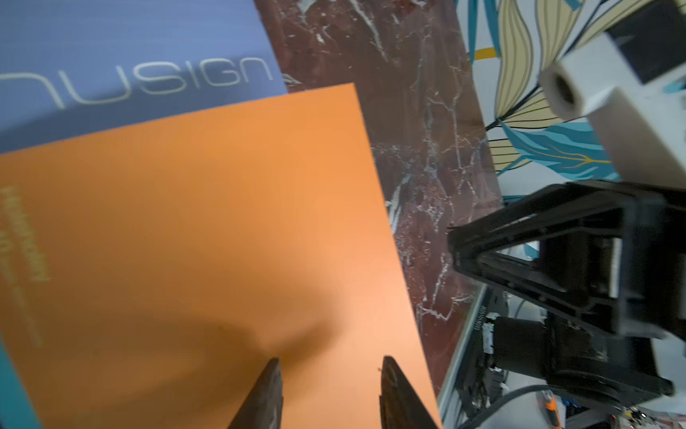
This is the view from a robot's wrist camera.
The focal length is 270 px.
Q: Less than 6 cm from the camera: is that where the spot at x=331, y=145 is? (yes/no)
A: No.
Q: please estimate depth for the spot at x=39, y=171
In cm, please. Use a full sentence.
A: By my estimate, the spot at x=39, y=171 is 7.5 cm from the camera.
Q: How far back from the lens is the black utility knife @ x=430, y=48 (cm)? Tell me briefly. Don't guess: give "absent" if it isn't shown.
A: absent
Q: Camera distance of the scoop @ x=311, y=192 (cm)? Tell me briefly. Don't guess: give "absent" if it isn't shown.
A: absent
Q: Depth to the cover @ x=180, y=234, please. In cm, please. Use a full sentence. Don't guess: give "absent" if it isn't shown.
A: In this image, the depth of the cover @ x=180, y=234 is roughly 9.2 cm.
